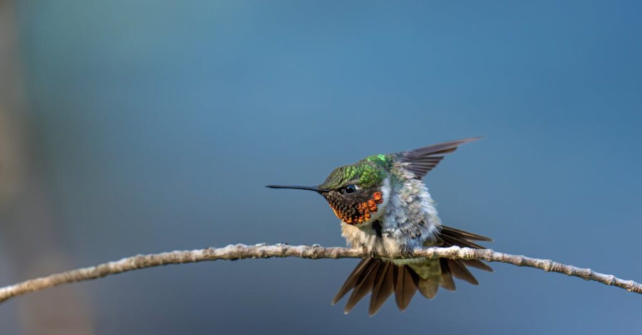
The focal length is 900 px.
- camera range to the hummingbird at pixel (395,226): 24.6 cm.
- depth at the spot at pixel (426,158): 25.9 cm.
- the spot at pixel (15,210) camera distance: 28.3 cm.
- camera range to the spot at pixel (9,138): 28.6 cm.
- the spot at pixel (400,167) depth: 25.6 cm.
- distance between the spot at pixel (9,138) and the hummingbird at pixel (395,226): 12.8 cm.
